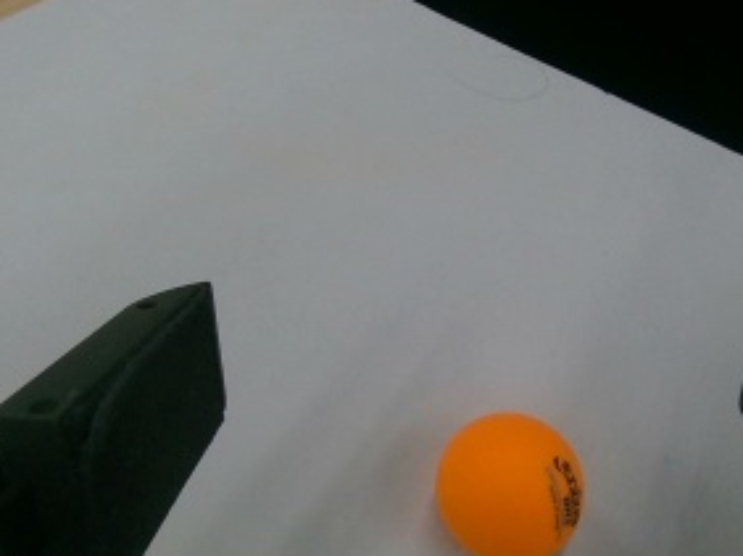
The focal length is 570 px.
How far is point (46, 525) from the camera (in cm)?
6.3
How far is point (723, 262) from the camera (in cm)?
24.4
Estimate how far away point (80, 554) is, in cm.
6.4
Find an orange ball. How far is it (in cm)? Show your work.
Position in the image: (509, 470)
Endpoints: (436, 490), (583, 490)
Apparent size = 583 - 436 = 147 px
True size ≈ 3.8 cm
Depth = focal length × true size / apparent size = 570 × 3.8 / 147 = 14.7 cm
